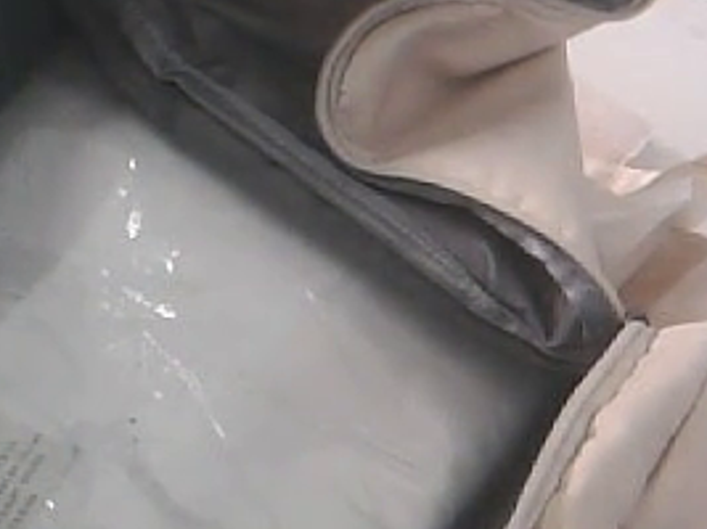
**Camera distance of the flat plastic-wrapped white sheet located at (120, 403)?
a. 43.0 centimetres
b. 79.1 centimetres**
a

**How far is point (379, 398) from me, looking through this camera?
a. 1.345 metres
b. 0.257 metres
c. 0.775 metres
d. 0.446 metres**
d

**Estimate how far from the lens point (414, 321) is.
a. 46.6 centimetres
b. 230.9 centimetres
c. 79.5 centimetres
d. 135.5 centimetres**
a

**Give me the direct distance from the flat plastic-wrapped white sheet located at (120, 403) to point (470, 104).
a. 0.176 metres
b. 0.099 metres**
a

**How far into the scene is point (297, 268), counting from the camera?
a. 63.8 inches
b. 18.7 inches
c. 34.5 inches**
b

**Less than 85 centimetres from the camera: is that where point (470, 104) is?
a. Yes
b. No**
a

